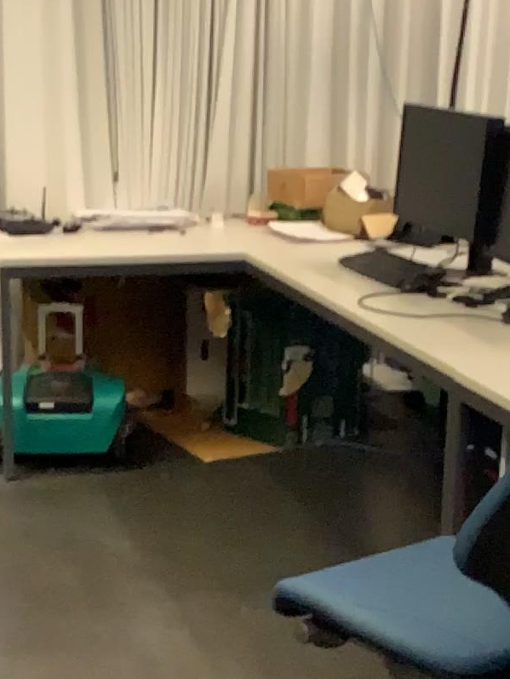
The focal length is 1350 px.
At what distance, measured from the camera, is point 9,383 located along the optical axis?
15.0ft

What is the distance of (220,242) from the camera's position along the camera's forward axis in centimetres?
455

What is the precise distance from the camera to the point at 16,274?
475 centimetres

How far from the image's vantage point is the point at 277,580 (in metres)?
2.90

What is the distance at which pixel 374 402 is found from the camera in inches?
187

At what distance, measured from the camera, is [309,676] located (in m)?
3.12

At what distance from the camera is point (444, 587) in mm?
2430

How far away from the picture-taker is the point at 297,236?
473cm
